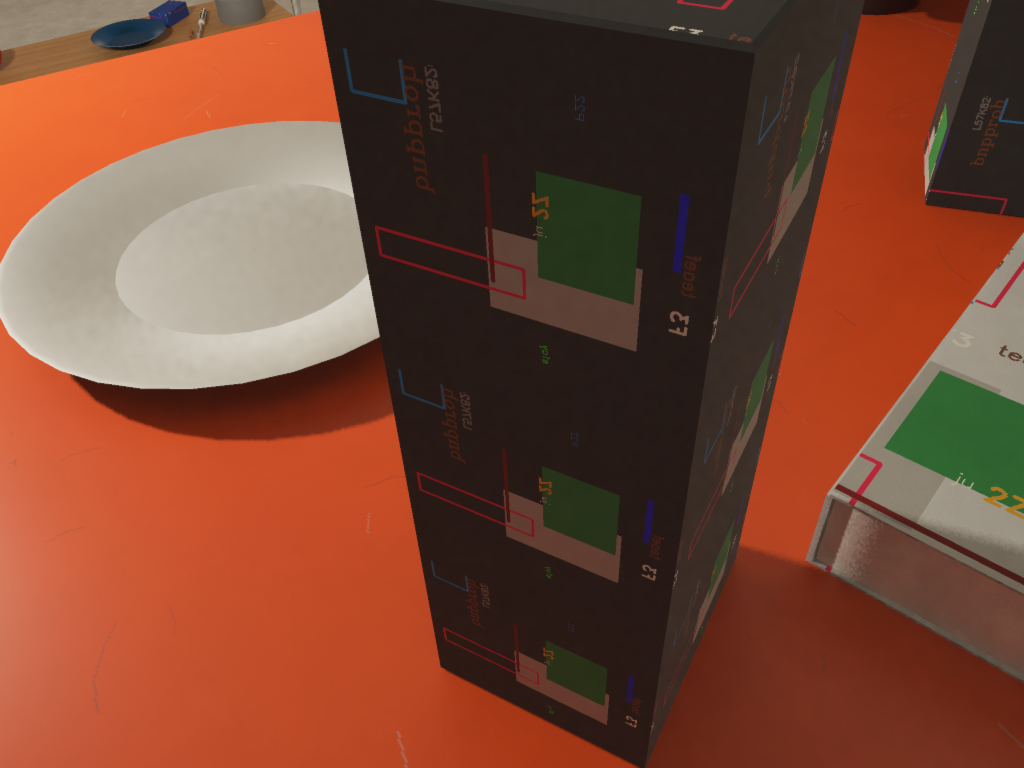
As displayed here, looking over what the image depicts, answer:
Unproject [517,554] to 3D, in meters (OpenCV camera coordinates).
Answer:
(0.001, 0.039, 0.201)

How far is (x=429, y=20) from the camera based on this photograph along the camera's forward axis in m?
0.123

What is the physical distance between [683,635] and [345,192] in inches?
12.58

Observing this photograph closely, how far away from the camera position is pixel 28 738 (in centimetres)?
25.3

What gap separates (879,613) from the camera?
0.272 m

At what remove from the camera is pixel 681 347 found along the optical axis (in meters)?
0.138

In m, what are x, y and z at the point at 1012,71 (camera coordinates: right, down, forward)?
(0.221, -0.138, 0.386)

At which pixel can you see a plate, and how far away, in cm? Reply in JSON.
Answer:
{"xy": [197, 263], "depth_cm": 41.9}

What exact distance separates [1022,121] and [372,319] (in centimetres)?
30.8

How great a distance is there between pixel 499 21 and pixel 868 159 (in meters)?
0.414

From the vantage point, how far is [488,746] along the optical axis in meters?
0.246

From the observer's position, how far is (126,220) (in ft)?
1.455

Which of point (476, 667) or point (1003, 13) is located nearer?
point (476, 667)

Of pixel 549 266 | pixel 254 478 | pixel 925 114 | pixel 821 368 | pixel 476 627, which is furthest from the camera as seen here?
pixel 925 114

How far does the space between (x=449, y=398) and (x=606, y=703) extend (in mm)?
101

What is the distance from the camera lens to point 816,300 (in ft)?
1.269

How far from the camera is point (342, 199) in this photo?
45.7 centimetres
